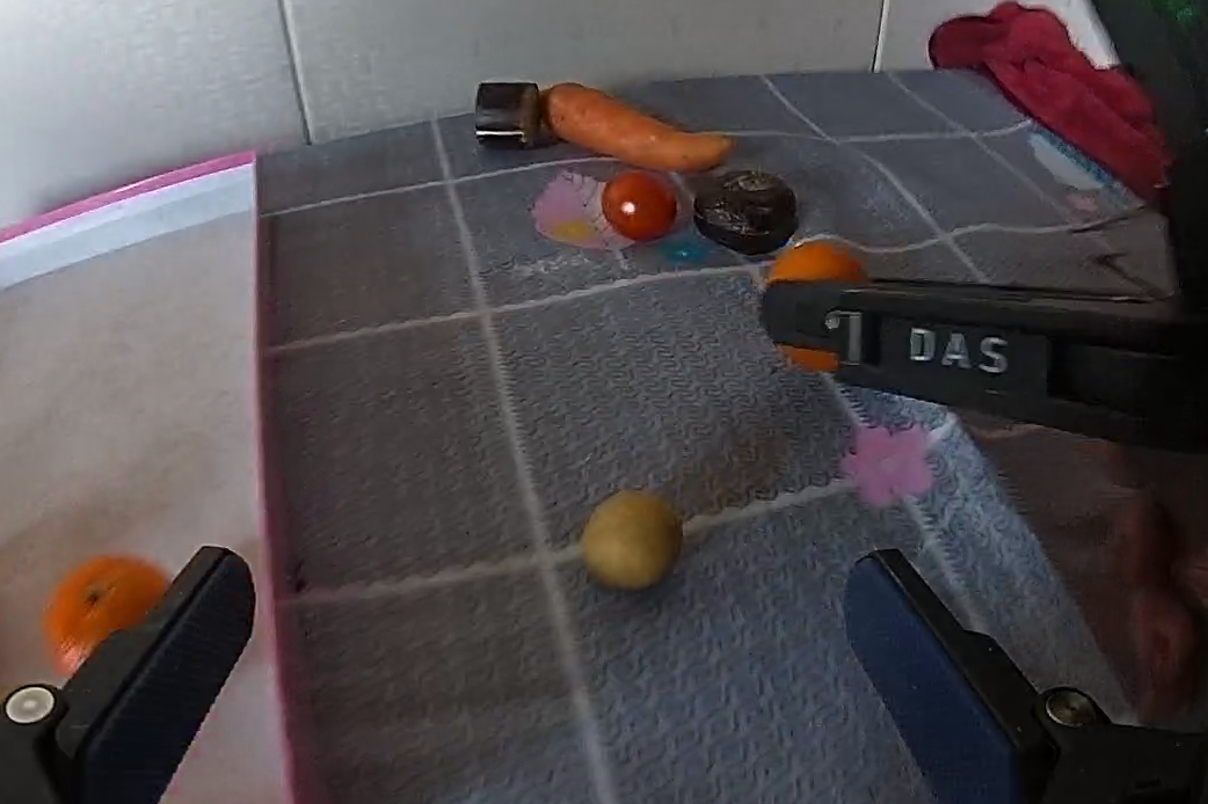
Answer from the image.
Input: Pulling the pink-rimmed tray at 60,406 to centre it in the picture: is the trailing edge its left or right side?
Options: right | left
Output: left
Input: Is it true that the part of the pink-rimmed tray at 60,406 is anywhere but the left half of the image?
Options: no | yes
Output: no
